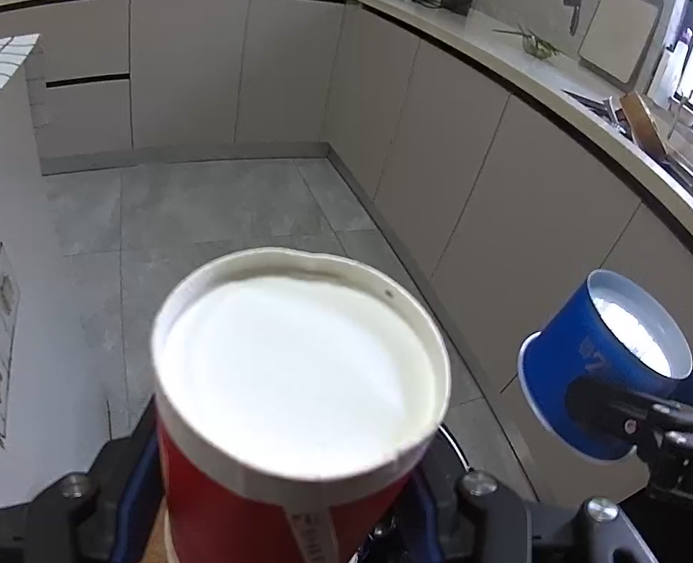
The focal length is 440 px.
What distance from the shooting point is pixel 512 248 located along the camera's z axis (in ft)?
3.488

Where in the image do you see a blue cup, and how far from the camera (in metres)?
(597, 344), 0.155 metres

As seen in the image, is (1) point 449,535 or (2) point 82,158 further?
(2) point 82,158

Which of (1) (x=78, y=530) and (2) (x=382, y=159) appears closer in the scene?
(1) (x=78, y=530)

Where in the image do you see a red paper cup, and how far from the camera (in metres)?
(244, 524), 0.069 metres

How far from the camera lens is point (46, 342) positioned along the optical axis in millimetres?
477

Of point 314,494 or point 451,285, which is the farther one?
point 451,285

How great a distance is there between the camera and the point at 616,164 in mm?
743

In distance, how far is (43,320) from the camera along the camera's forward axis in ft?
1.551

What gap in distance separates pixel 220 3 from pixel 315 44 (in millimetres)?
417

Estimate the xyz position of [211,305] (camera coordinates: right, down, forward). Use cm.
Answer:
(-2.6, 0.5, 8.1)

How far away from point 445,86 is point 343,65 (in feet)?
2.089

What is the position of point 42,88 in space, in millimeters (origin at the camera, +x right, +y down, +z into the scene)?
(-389, -262, 435)

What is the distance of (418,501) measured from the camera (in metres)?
0.082

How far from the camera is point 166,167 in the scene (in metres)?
1.686

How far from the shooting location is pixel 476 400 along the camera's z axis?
4.064ft

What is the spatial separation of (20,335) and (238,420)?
45.2 centimetres

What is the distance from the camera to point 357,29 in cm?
149.3

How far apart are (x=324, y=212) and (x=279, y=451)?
1.669 meters
